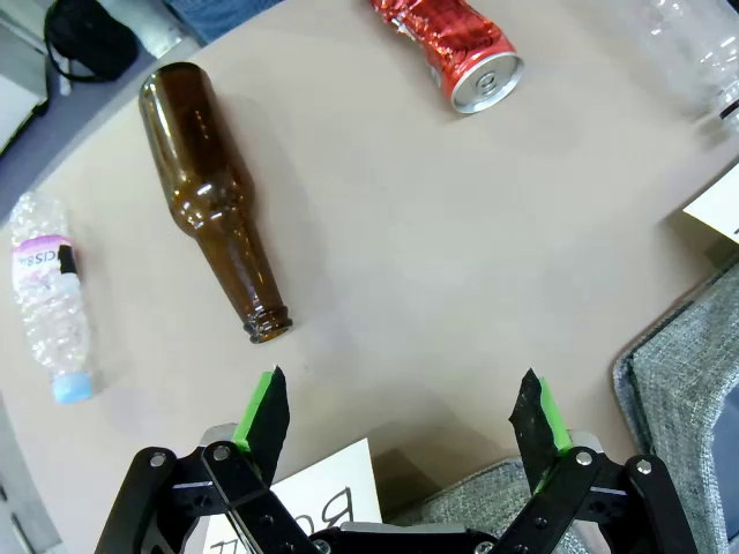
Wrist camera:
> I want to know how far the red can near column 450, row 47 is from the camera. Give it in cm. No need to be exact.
About 21 cm
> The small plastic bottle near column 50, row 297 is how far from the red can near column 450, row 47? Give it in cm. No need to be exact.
About 32 cm
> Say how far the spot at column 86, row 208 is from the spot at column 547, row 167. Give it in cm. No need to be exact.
About 35 cm
